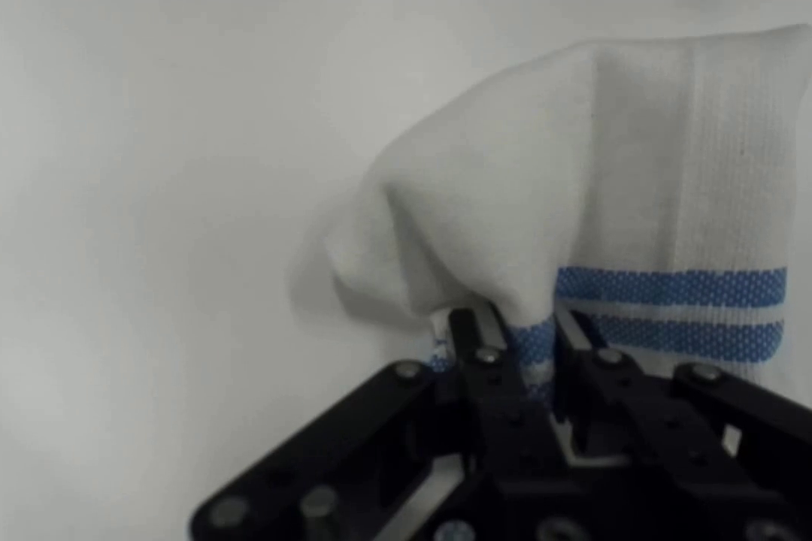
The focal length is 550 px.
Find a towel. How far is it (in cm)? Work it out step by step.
Location: (586, 188)
Edges: (333, 229), (793, 203)
Apparent size = √((793 - 333)² + (229 - 203)²) = 461 px
Actual size ≈ 12.2 cm
Distance = focal length · actual size / apparent size = 550 · 12.2 / 461 = 14.6 cm
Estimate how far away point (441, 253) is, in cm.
15.4
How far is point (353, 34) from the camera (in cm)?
19.0
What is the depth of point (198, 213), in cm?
18.8
